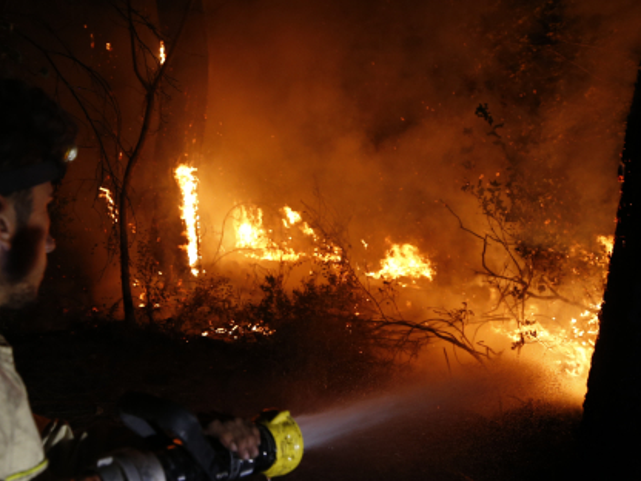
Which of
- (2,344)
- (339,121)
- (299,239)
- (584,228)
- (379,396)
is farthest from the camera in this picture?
(339,121)

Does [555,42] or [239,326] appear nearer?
[239,326]

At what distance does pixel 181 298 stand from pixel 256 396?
130 inches

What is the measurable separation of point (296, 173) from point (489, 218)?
473cm

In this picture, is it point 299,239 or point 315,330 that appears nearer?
point 315,330

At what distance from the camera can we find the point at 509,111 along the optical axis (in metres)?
11.2

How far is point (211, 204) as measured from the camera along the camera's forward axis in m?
12.7

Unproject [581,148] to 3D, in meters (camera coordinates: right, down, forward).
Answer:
(4.13, -1.46, 9.85)

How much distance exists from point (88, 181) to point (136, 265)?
3.85 meters

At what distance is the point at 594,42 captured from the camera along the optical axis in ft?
34.2

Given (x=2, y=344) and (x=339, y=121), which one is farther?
(x=339, y=121)

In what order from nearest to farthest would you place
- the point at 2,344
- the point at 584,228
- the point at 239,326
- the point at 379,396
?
the point at 2,344, the point at 379,396, the point at 239,326, the point at 584,228

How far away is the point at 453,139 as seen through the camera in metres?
11.4

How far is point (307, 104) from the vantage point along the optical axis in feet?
44.3

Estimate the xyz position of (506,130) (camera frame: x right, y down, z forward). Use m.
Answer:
(3.32, -2.00, 10.94)

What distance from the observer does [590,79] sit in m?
10.4

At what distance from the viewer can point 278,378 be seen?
6.26 m

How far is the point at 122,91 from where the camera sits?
41.1 feet

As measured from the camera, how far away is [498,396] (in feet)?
21.1

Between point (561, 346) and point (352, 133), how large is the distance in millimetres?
6654

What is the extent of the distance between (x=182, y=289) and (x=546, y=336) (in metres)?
5.49

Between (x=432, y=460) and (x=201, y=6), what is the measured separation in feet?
28.2

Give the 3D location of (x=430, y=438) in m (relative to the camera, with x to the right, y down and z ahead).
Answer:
(0.97, 1.81, 5.11)
